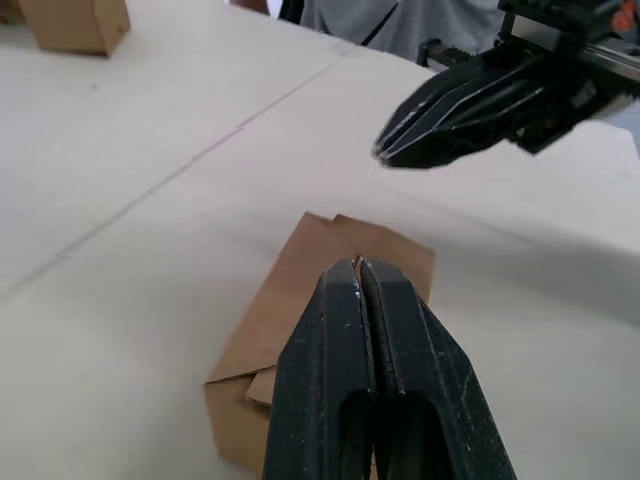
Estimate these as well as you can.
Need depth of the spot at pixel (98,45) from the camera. 17 inches from the camera.
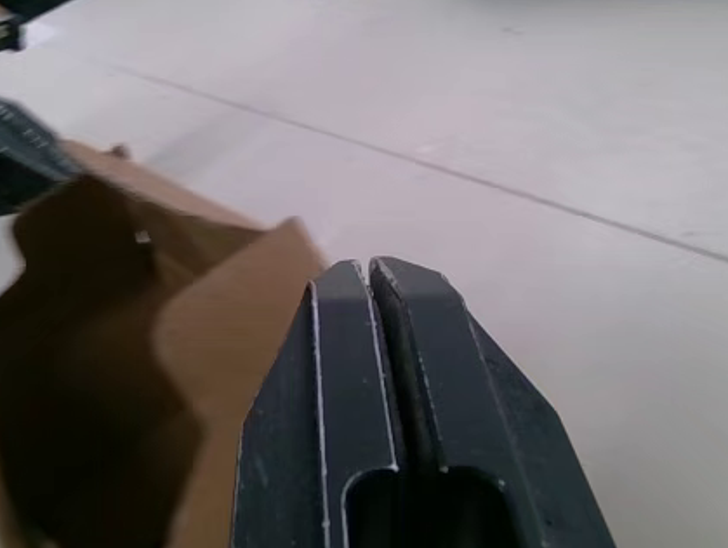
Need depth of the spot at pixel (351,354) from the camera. 3 inches from the camera.
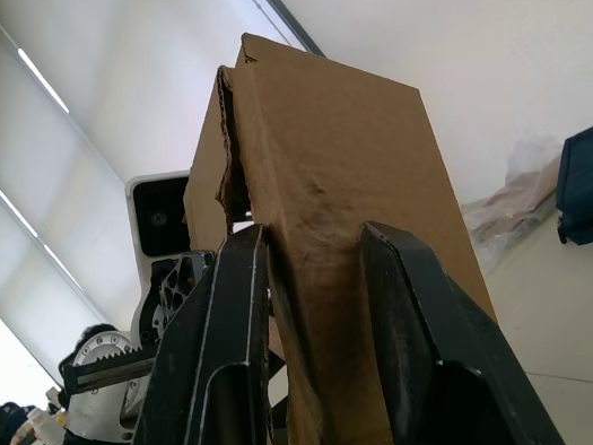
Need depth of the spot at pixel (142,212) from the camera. 9 inches from the camera.
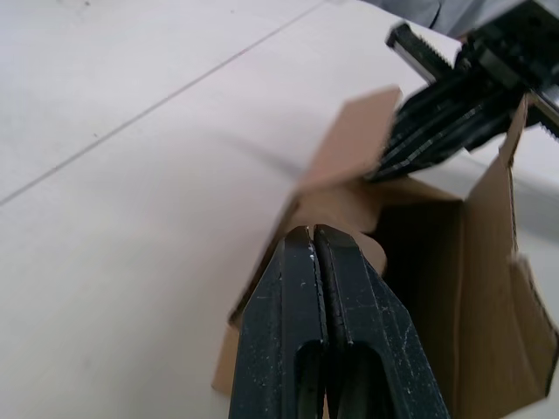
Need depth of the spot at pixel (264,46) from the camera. 15 inches from the camera.
